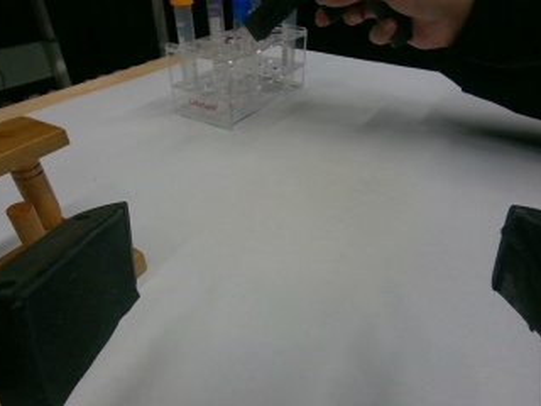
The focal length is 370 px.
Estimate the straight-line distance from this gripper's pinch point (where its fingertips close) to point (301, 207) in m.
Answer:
0.163

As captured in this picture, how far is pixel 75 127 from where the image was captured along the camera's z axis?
1.266 feet

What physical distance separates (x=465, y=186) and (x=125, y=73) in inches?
20.82

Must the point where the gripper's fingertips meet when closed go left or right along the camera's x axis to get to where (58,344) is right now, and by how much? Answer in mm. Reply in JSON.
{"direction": "left", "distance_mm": 48}

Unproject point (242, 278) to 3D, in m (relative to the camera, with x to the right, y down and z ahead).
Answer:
(-0.017, 0.045, 0.219)

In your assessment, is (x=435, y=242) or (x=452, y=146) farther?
(x=452, y=146)

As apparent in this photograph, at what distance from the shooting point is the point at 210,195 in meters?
0.288

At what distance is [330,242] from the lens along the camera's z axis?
0.800 ft

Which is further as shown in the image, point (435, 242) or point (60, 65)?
point (60, 65)

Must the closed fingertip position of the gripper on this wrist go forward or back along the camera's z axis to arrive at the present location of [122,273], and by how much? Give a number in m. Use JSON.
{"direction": "back", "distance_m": 0.032}

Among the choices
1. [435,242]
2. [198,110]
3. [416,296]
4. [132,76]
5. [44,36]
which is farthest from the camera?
[44,36]

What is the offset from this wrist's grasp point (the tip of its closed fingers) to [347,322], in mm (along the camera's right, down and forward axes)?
(29, 56, 80)

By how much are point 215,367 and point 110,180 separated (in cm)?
19.5

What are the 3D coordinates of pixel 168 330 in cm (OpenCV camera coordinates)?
(-5.3, 6.6, 19.0)

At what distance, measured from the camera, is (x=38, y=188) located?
19.5 centimetres

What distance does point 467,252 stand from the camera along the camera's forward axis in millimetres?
236

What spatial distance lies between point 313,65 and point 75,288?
1.839 ft

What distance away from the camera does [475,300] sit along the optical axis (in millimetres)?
205

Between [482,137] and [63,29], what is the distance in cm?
233.0

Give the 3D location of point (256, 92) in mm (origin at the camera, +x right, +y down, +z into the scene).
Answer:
(-17, -129, 428)

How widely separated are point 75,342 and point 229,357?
0.402 feet

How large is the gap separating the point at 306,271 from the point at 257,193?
0.088 m

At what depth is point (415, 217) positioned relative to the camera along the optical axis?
0.873 feet

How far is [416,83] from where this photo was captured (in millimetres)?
500

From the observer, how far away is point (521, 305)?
78 mm

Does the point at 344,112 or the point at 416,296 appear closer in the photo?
the point at 416,296

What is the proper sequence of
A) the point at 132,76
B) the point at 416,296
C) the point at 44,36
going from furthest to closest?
1. the point at 44,36
2. the point at 132,76
3. the point at 416,296
